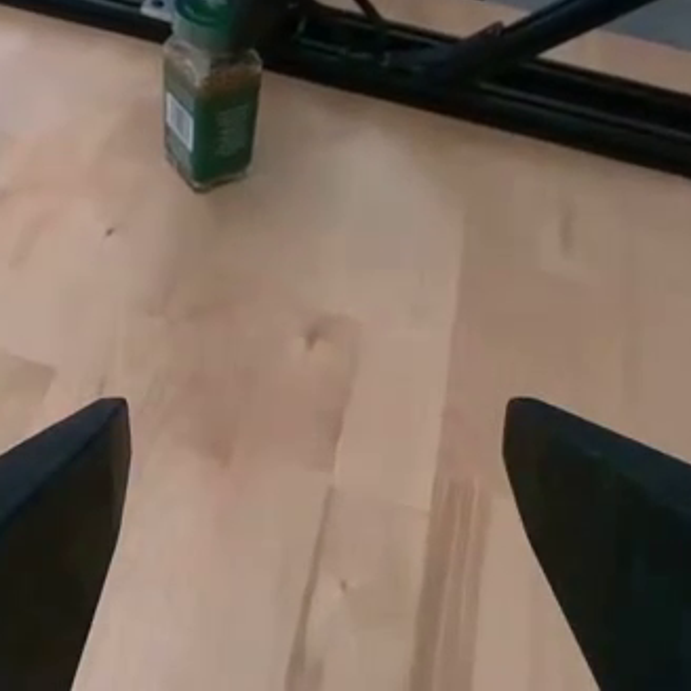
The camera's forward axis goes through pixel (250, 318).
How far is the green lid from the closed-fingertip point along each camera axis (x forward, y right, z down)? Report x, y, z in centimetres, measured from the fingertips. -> (23.9, -3.3, -18.0)
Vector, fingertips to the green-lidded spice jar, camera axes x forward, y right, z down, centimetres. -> (24.9, -2.9, -14.6)
